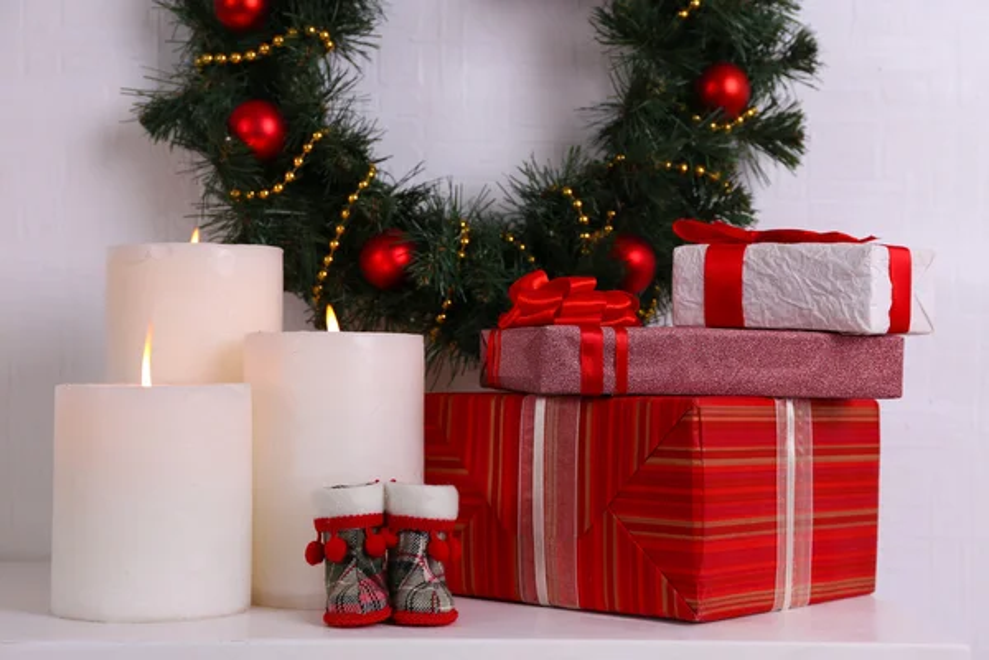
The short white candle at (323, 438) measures 3.7 inches across.
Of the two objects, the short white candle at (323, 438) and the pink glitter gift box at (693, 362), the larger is the pink glitter gift box.
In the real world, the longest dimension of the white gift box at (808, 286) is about 5.4 inches.
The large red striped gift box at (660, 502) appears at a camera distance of 38.2 inches.
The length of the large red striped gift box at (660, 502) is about 9.4 inches.
